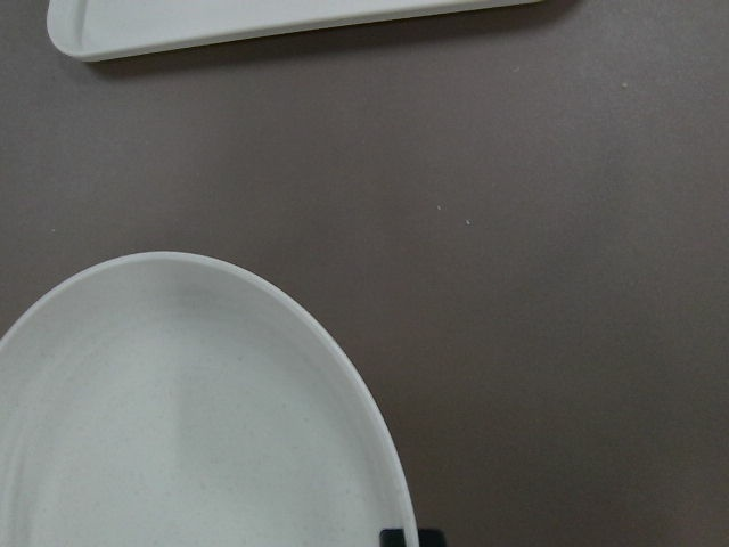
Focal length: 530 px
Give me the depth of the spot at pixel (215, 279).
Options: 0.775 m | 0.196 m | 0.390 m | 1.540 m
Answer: 0.196 m
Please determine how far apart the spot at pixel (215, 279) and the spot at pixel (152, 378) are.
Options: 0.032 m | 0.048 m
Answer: 0.048 m
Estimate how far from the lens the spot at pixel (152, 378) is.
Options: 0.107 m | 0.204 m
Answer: 0.204 m
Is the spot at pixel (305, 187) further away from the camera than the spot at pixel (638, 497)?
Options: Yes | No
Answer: Yes
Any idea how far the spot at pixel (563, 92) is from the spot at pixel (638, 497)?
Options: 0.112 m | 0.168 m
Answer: 0.168 m
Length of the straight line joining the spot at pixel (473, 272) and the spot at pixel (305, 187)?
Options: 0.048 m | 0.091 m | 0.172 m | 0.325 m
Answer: 0.091 m
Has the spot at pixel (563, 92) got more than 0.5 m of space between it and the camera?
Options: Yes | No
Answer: No
